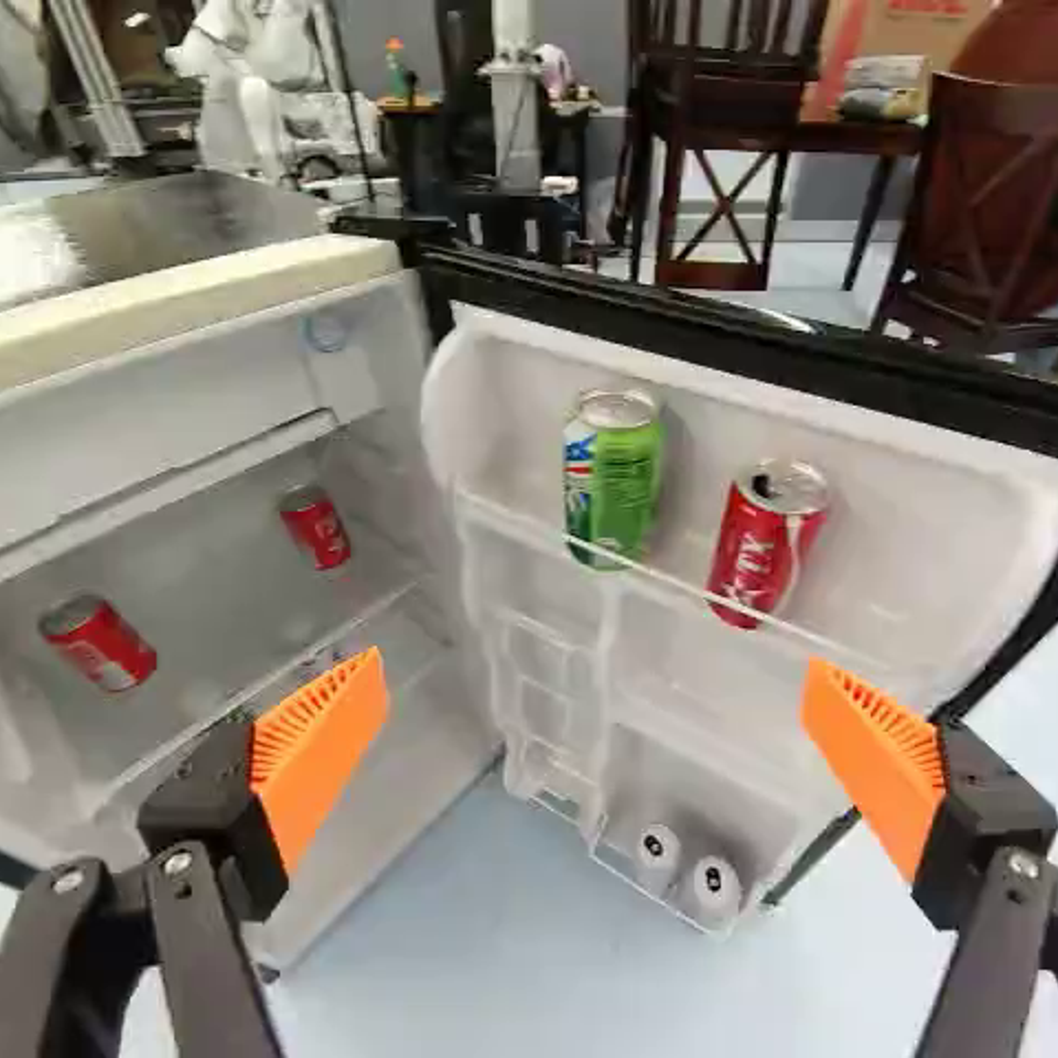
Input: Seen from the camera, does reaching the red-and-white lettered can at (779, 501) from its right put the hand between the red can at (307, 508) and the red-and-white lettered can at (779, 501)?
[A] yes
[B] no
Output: B
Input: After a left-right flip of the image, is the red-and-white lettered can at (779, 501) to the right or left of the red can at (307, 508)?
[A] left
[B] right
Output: A
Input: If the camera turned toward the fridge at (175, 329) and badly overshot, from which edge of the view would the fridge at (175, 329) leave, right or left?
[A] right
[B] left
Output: A
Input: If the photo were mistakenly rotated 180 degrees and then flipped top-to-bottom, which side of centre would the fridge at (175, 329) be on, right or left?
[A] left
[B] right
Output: B
